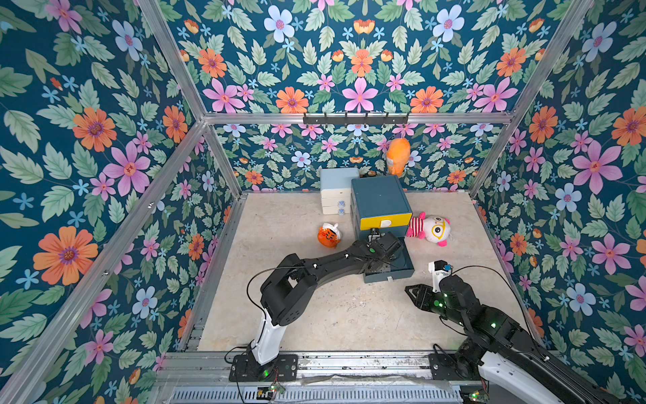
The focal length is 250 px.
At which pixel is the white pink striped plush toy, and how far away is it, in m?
(437, 229), 0.991 m
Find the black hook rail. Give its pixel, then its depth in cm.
(325, 120), 93.8 cm
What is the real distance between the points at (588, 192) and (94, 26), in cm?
131.1
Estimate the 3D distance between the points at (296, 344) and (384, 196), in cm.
59.0
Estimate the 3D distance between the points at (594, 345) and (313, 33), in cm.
119.4
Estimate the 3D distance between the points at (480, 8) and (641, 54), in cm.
39.2
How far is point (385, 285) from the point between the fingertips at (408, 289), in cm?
15.7
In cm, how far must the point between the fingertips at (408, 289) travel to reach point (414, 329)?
16.1
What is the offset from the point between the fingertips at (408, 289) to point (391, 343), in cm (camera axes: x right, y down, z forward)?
-4.9, 18.1, 2.4
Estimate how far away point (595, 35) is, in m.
0.667
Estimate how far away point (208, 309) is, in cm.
87.5
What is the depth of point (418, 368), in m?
0.763
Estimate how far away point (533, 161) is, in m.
0.881
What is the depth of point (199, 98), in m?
0.899
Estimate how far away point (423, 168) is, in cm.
116.5
